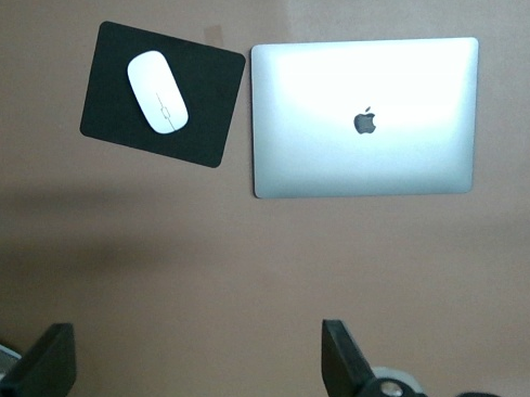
(1) If you removed whichever of the white mouse at (x=154, y=86) or the laptop at (x=357, y=118) is further left in the image, which would remain? Answer in JSON.
Solution: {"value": "the laptop"}
(2) If a claw at its widest opening fit the black mousepad at (x=207, y=72) with no room to spare, could it pick up the white mouse at (x=154, y=86)? Answer in JSON.
Solution: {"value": "yes"}
(3) Using clock directions with 12 straight ahead, is the laptop at (x=357, y=118) nearer 9 o'clock or 3 o'clock for someone in front of the camera facing it? Answer in JSON.
Solution: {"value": "9 o'clock"}
(4) If someone subtracted the length of the white mouse at (x=154, y=86) from the length of the black mousepad at (x=207, y=72) and got a positive number, did they make an error? Answer in JSON.
Solution: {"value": "no"}
